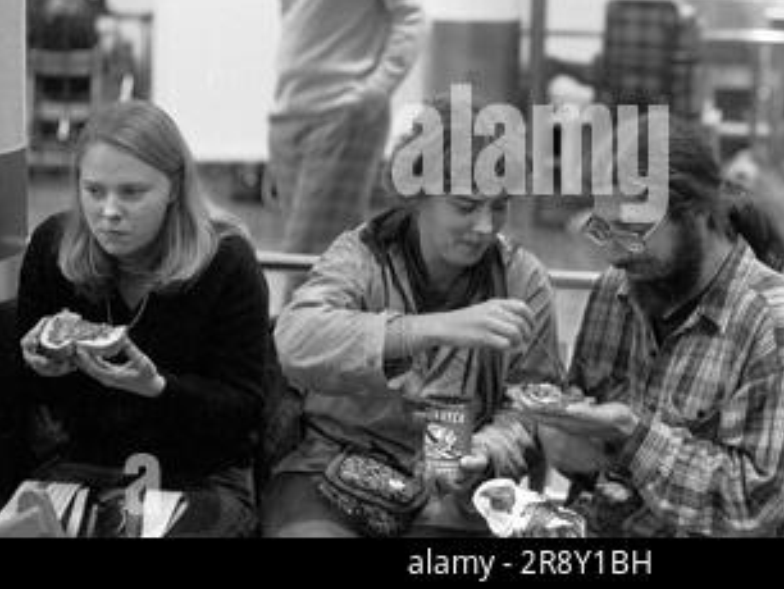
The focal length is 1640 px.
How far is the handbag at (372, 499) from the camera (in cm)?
256.6
